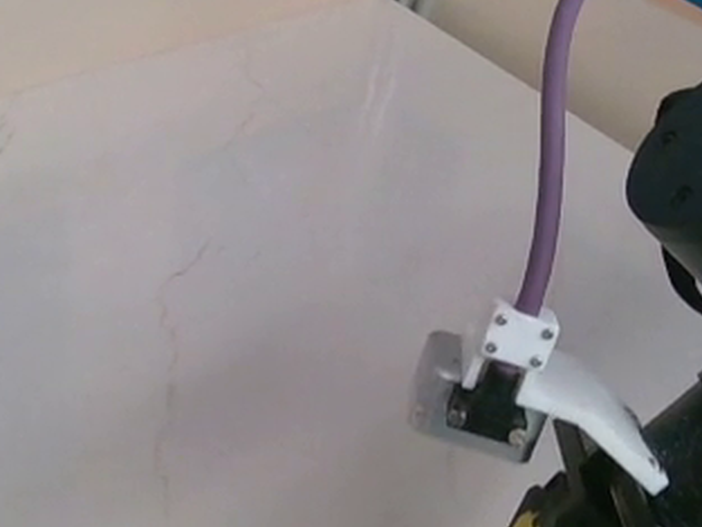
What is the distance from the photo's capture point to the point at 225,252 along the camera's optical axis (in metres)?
0.605

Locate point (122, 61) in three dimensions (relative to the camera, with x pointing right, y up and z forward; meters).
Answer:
(-0.192, 0.168, 0.752)

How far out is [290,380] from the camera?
0.531m

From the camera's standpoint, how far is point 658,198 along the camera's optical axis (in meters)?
0.243

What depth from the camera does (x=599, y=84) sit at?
2.826 ft

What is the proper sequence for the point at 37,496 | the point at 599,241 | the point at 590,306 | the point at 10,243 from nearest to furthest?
the point at 37,496, the point at 10,243, the point at 590,306, the point at 599,241

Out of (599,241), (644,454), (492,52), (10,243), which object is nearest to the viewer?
(644,454)

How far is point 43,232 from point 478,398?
0.404 m

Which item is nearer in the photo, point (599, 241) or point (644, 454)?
point (644, 454)

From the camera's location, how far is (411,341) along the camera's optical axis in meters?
0.578

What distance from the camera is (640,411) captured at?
1.887ft

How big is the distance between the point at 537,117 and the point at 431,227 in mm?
221

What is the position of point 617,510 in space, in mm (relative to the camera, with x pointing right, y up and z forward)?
(84, -78, 274)

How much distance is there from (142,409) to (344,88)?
15.84 inches

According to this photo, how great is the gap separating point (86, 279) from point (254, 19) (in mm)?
381

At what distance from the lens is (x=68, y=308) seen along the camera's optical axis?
53.4 cm

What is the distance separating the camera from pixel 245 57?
80.0cm

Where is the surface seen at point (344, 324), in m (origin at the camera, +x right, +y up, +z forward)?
(-0.005, -0.040, 0.577)

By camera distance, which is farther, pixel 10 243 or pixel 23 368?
pixel 10 243

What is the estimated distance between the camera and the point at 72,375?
1.631 ft

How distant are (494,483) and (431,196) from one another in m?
0.268

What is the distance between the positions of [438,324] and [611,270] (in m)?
0.167
